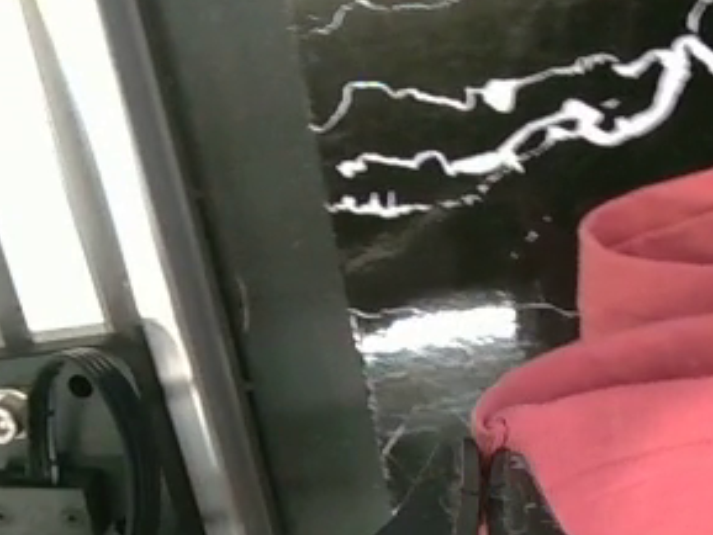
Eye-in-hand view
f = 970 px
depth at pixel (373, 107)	8.8 in
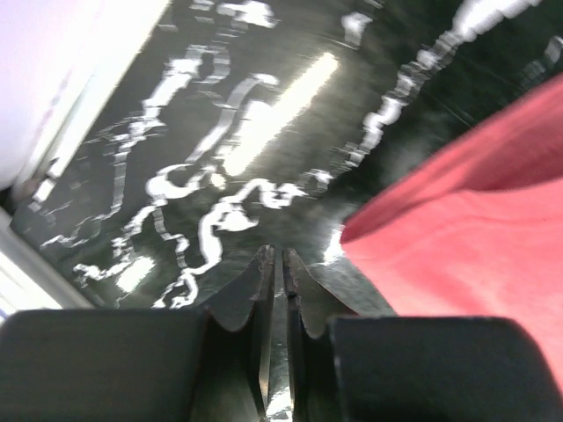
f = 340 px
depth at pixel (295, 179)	7.3 in
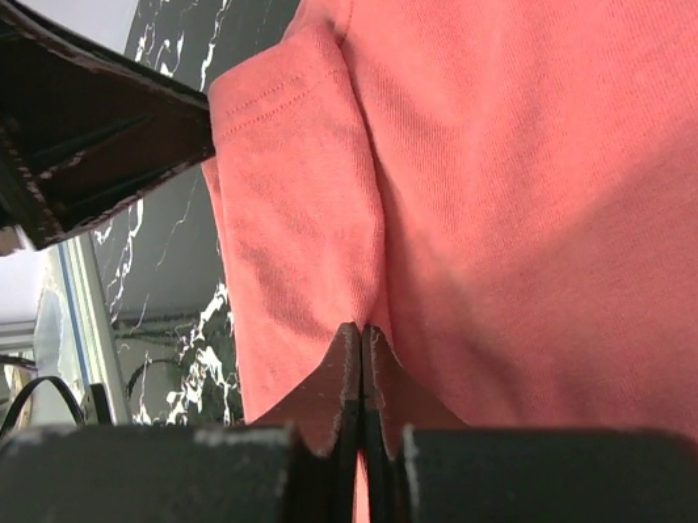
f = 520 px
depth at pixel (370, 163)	6.1 in
